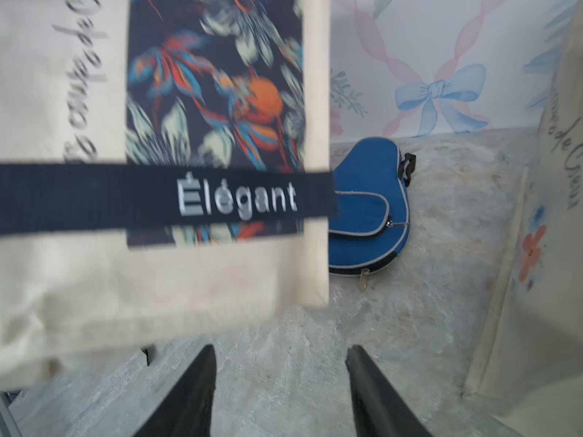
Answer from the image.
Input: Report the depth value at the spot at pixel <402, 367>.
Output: ~0.300 metres
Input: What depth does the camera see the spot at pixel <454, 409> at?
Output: ~0.261 metres
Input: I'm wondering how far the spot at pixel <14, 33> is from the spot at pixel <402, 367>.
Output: ~0.418 metres
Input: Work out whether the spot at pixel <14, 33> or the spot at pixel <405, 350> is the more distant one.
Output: The spot at pixel <405, 350>
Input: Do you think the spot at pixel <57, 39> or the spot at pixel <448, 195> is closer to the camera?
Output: The spot at pixel <57, 39>
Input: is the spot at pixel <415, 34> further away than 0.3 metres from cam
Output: Yes
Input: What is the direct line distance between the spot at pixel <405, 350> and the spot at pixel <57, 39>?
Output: ~0.407 metres
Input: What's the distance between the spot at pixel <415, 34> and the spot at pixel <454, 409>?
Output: ~0.493 metres
